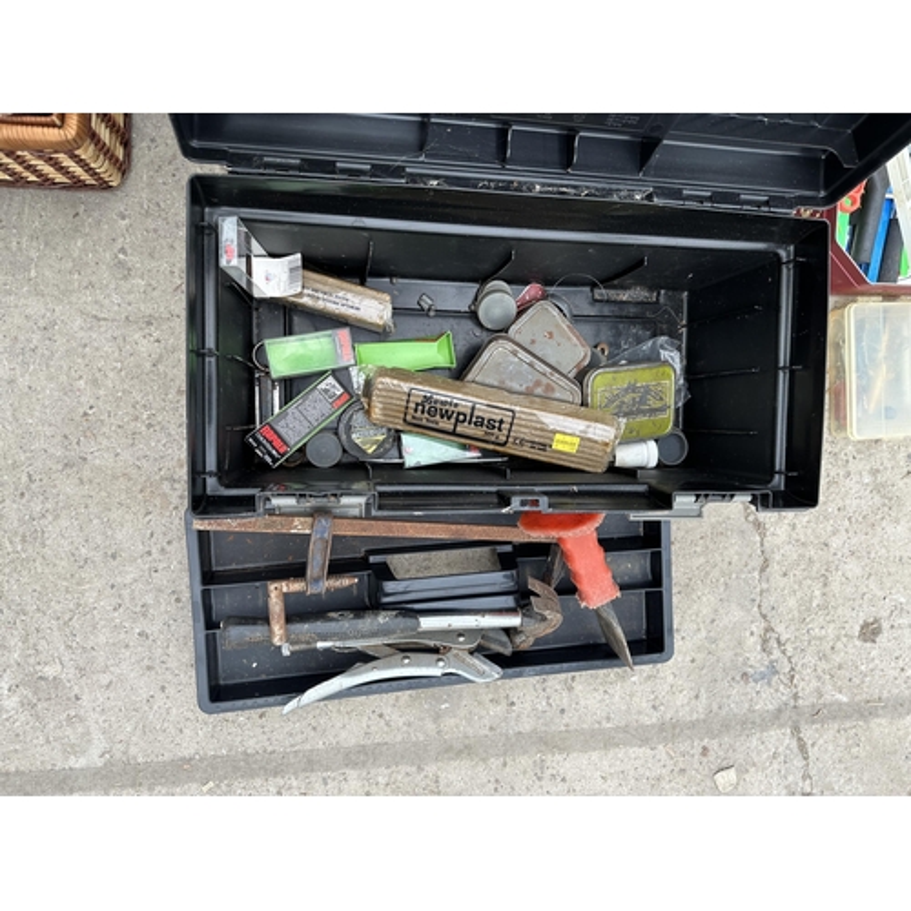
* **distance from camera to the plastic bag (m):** 0.890
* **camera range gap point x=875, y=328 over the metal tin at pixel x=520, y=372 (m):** 0.151
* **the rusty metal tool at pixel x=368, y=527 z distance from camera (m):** 0.796
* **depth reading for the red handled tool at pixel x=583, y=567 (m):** 0.807
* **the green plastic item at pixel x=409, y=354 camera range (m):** 0.840
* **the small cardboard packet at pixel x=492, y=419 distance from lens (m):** 0.782
